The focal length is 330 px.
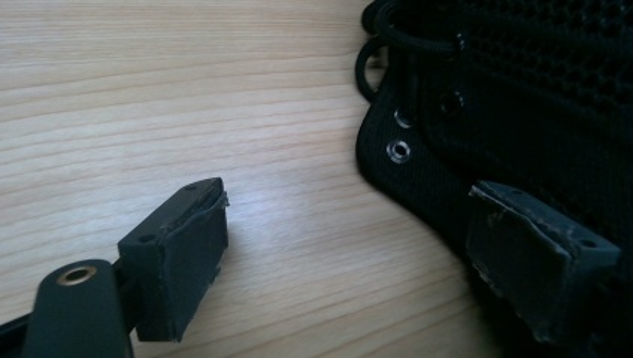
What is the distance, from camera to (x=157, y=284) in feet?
0.206

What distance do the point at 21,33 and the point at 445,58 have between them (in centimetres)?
17.4

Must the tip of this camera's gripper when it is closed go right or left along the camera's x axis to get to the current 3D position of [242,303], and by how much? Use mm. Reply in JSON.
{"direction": "left", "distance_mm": 33}

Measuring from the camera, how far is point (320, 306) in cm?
10.4

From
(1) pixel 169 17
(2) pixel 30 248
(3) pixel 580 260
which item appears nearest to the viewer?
(3) pixel 580 260

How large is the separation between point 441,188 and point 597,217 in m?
0.042

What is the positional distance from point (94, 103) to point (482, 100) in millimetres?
147

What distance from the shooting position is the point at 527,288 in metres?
0.071

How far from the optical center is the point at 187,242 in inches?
2.78

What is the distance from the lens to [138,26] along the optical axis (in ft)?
0.488

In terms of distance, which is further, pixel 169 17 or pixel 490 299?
pixel 169 17

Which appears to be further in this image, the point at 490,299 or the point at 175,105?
the point at 175,105

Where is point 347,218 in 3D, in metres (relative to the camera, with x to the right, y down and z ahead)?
(0.011, 0.015, 0.120)

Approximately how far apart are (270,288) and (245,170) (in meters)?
0.044

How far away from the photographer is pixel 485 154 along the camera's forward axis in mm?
100

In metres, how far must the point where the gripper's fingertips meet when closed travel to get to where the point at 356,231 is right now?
0.014

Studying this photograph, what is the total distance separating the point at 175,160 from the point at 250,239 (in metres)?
0.042

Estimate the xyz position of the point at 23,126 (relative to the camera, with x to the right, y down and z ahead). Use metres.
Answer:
(-0.107, -0.020, 0.118)

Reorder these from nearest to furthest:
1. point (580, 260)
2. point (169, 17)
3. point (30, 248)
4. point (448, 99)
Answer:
point (580, 260), point (30, 248), point (448, 99), point (169, 17)

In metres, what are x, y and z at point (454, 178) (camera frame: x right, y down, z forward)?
(0.048, 0.000, 0.112)

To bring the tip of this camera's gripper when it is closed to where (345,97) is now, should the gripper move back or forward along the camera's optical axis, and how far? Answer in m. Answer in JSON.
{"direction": "forward", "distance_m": 0.034}

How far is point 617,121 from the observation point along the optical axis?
0.282 feet

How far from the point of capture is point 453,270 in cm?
11.7

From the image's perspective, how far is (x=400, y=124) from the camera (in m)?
0.134

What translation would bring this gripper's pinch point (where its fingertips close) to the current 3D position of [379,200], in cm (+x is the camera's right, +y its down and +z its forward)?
(1.5, 0.1, 1.3)

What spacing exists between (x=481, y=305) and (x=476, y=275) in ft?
0.033

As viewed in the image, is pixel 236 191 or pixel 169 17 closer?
pixel 236 191
